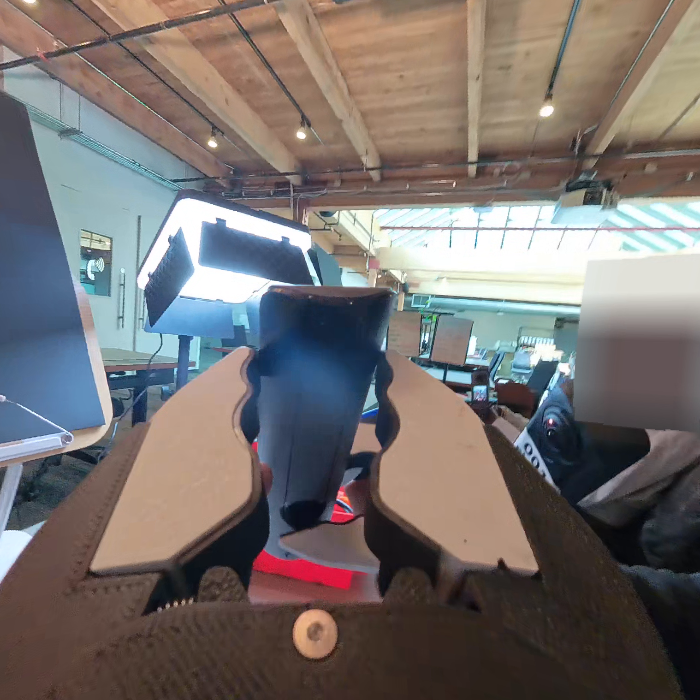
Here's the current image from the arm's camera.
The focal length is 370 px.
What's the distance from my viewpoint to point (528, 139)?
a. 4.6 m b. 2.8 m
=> a. 4.6 m
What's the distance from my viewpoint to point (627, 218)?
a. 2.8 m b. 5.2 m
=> b. 5.2 m
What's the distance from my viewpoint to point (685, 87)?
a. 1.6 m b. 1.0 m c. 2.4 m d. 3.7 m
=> d. 3.7 m
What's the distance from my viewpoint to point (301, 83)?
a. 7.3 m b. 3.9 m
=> b. 3.9 m
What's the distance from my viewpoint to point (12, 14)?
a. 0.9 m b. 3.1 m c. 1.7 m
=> b. 3.1 m
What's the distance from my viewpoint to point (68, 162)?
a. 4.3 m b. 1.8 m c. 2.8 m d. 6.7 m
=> a. 4.3 m
